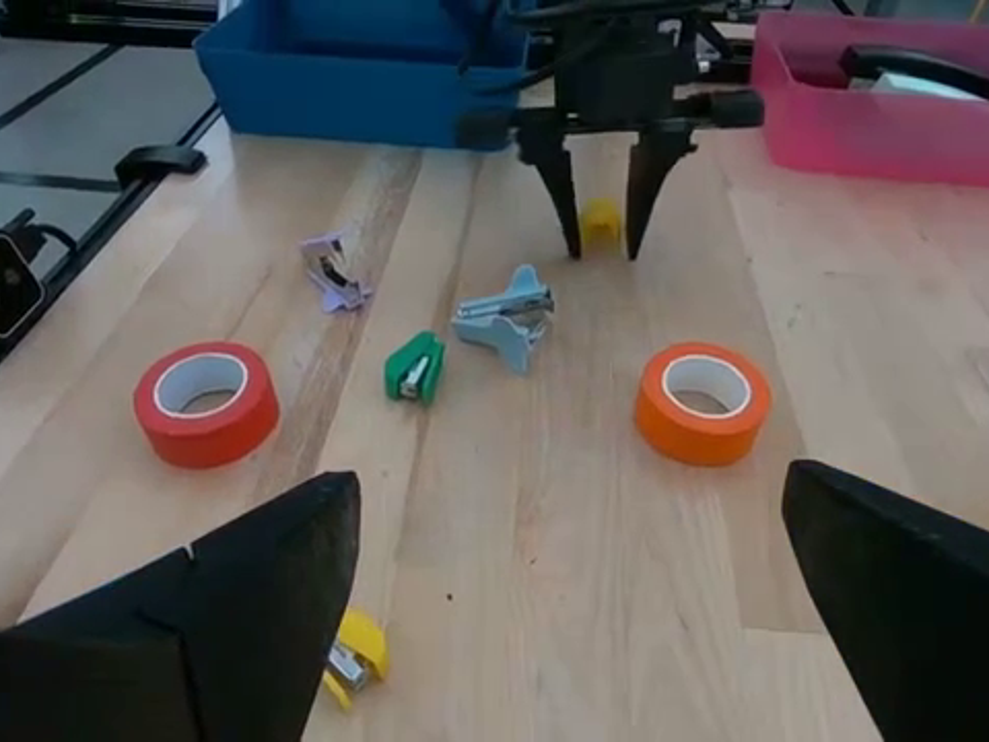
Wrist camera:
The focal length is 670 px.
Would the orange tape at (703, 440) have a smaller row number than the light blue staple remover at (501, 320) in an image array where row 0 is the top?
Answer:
no
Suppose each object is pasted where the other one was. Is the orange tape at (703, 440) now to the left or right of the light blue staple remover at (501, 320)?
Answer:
left
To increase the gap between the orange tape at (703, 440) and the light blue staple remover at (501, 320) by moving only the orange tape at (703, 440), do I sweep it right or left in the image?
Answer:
right
